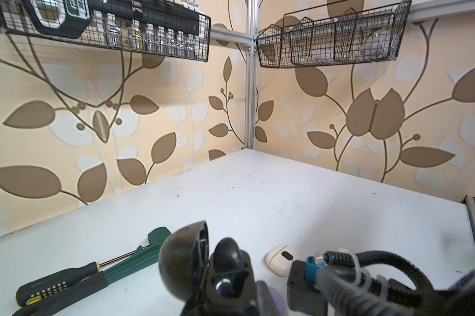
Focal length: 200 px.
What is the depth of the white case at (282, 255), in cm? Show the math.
Physical size ≈ 5.0 cm
Opposite edges: (273, 271), (289, 245)
Size in pixels = √((289 − 273)² + (271 − 245)²) = 31 px
Depth = focal length × physical size ÷ size in pixels = 200 × 5.0 ÷ 31 = 32.3 cm
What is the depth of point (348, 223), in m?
0.42
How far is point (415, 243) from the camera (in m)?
0.37
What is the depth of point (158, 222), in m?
0.43
